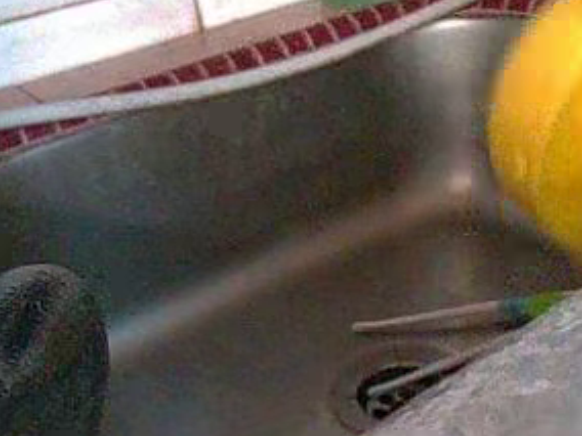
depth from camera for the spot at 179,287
About 517 mm from the camera.
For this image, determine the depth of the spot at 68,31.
Somewhere near 538 mm.
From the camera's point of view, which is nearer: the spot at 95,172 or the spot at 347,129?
Closer: the spot at 95,172
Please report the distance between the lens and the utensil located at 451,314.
Depth: 509 mm.
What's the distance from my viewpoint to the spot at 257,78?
I'd say 508 mm.
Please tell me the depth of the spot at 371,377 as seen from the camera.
It's 472 mm away.
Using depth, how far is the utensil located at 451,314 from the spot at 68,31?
Roughly 299 mm.
